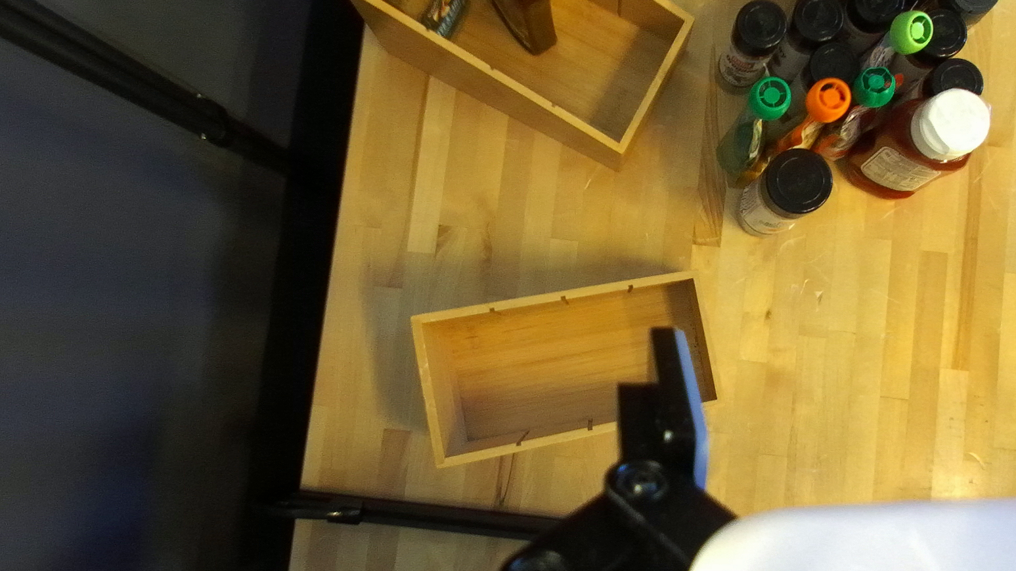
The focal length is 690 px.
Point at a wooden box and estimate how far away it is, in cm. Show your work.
Location: (527, 359)
Opposite edges: (423, 392), (706, 344)
Size in pixels = sqrt((706 - 423)^2 + (392 - 344)^2) = 287 px
Physical size: about 26.3 cm
Depth = focal length * physical size / size in pixels = 690 * 26.3 / 287 = 63.2 cm
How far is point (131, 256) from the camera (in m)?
0.63
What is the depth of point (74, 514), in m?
0.59
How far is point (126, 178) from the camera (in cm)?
61.9
